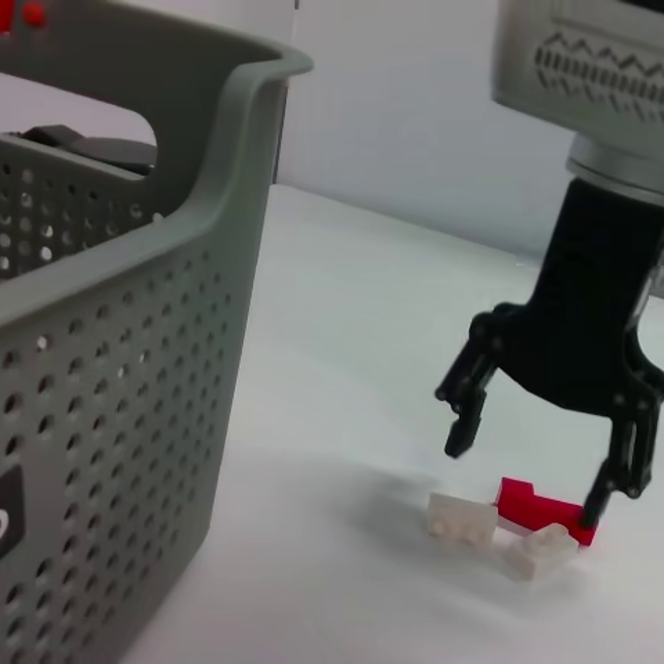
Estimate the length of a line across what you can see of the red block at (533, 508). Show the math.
True span ≈ 4.7 cm
Edge pixels: (500, 494), (593, 535)
Span in pixels = sqrt((593 - 500)^2 + (535 - 494)^2) = 102 px
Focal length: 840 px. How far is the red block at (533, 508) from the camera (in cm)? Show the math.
Distance from the camera = focal length * true span / span in pixels = 840 * 4.7 / 102 = 38.7 cm
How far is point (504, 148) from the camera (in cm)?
78.9
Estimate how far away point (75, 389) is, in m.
0.196
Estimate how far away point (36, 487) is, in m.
0.193
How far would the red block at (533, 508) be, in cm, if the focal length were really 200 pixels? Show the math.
Distance from the camera = focal length * true span / span in pixels = 200 * 4.7 / 102 = 9.2 cm
